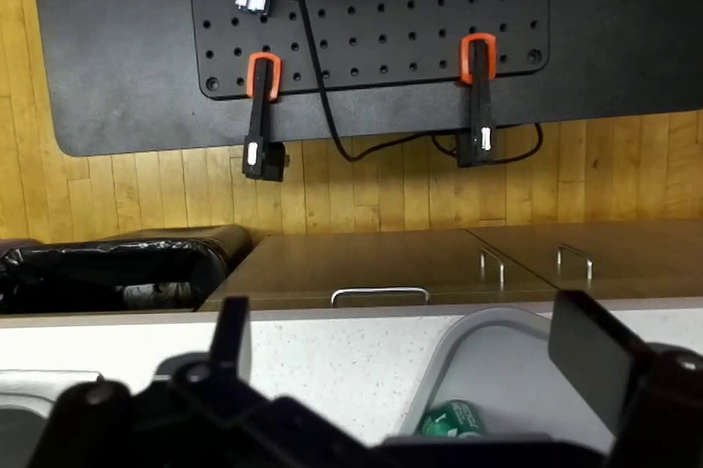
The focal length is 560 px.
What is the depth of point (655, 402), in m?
0.098
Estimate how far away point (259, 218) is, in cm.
143.2
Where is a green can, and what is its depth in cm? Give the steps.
Location: (451, 419)
Edges: (422, 418), (480, 418)
Size in the image = 480 − 422 = 58 px
Physical size ≈ 5.1 cm
Depth = focal length × physical size ÷ size in the image = 560 × 5.1 ÷ 58 = 49.2 cm
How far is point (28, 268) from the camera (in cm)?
90.8
